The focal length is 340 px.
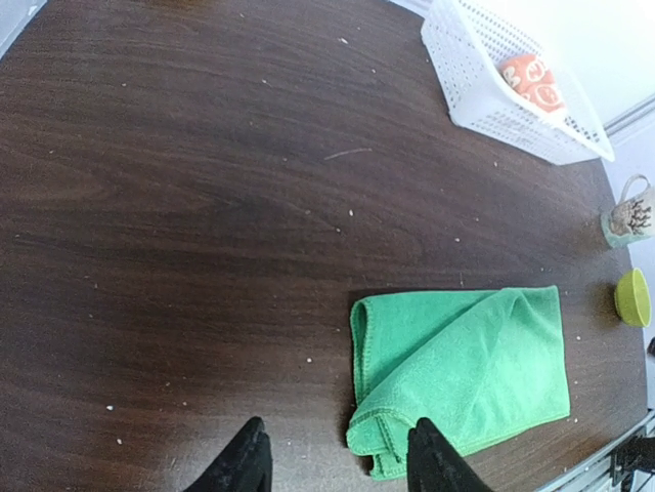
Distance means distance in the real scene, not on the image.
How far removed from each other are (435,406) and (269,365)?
138mm

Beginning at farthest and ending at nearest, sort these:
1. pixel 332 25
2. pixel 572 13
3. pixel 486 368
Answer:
pixel 572 13 > pixel 332 25 > pixel 486 368

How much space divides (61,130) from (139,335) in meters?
0.176

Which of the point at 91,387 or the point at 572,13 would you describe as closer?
the point at 91,387

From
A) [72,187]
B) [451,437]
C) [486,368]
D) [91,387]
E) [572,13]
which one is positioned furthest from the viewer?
[572,13]

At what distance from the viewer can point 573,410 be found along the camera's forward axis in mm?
354

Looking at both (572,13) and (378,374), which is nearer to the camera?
(378,374)

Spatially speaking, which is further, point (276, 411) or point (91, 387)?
point (276, 411)

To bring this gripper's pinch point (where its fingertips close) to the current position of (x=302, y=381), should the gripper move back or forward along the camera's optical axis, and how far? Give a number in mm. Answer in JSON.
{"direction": "forward", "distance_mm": 137}

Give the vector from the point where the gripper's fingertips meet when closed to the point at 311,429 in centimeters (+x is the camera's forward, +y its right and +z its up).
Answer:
(12.8, -1.8, -6.9)

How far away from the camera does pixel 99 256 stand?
0.638ft

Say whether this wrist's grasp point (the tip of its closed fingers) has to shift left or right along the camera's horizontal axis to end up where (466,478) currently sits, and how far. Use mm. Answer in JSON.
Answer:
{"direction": "right", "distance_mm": 27}

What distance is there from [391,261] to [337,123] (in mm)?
142

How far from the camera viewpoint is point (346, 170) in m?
0.302

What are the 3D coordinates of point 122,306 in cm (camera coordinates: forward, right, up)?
(19.3, -13.9, -3.3)

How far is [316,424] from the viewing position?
0.224 m

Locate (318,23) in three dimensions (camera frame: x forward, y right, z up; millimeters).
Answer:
(360, -21, 288)

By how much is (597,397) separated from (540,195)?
0.322 metres

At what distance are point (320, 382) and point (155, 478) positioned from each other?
0.135 metres

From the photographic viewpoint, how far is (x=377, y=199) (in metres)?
0.307

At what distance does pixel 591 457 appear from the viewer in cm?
34.9

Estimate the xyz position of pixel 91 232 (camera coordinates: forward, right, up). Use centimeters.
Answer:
(19.6, -16.8, 1.7)

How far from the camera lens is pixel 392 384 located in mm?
237

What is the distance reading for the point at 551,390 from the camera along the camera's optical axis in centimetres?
33.0

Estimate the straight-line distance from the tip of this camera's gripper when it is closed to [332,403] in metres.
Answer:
0.151

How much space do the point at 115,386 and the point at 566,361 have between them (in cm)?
48.6

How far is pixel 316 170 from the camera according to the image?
0.946 ft
